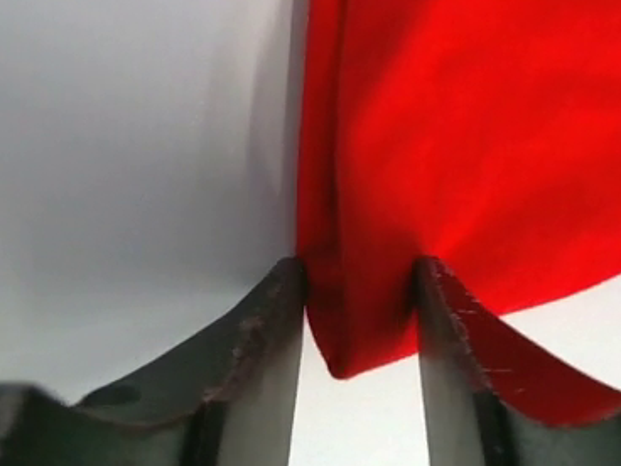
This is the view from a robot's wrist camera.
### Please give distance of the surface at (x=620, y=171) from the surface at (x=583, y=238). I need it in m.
They're about 0.023 m apart.

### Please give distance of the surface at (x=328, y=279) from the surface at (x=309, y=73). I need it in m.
They're about 0.046 m apart.

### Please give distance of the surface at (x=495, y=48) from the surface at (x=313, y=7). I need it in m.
They're about 0.048 m apart.

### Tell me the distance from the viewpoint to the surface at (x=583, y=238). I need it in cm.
Its depth is about 19.2 cm.

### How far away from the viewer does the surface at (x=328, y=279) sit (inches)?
The camera is 5.9 in from the surface at (x=328, y=279).

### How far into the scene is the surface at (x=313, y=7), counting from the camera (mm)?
About 127 mm from the camera.

